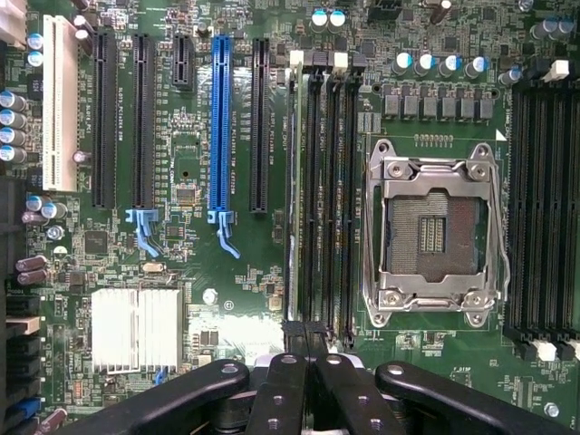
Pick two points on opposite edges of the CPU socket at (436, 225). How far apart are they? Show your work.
Real size ≈ 8.3 cm
Edges: (434, 310), (438, 158)
Apparent size = sqrt((438 - 434)^2 + (310 - 158)^2) = 152 px
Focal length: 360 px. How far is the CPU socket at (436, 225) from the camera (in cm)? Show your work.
Depth = focal length * real size / apparent size = 360 * 8.3 / 152 = 19.7 cm
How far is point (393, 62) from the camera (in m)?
0.19
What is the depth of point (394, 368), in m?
0.10
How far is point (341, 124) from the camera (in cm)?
19.3
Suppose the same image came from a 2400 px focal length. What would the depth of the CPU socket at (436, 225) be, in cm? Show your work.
Depth = focal length * real size / apparent size = 2400 * 8.3 / 152 = 131.1 cm
